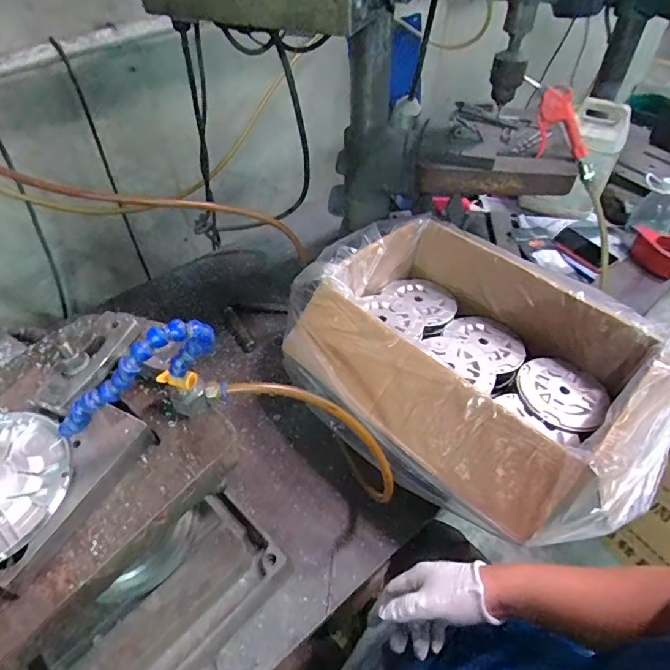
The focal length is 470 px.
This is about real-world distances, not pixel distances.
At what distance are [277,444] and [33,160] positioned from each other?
0.695m

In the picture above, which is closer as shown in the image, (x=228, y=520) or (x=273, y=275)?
(x=228, y=520)

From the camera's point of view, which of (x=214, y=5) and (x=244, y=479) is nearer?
(x=214, y=5)

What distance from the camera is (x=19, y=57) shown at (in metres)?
0.799

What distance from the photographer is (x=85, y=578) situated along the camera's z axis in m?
0.361

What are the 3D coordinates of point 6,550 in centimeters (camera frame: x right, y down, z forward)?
(-24.6, 16.1, 35.1)

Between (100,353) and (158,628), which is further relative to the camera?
(158,628)

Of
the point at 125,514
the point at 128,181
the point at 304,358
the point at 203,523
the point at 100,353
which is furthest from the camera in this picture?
the point at 128,181

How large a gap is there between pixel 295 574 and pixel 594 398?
50.8cm

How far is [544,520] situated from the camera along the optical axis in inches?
20.70

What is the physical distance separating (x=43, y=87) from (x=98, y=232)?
1.071 feet

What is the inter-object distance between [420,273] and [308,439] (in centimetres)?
37.3

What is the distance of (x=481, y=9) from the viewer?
101.8 centimetres

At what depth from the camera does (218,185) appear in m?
1.248

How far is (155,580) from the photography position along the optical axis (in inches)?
22.39

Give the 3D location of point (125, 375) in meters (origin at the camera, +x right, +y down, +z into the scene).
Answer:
(-0.145, 0.028, 0.326)

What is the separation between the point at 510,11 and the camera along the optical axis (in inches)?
25.64

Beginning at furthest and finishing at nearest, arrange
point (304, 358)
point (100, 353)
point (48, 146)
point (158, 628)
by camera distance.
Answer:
1. point (48, 146)
2. point (304, 358)
3. point (158, 628)
4. point (100, 353)

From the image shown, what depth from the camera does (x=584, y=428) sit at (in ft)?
2.187

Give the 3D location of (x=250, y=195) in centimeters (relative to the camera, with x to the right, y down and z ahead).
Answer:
(-24.1, -39.8, 133.9)

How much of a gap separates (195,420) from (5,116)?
72.9cm

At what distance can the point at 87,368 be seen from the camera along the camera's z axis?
43.9cm

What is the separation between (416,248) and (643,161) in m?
0.896
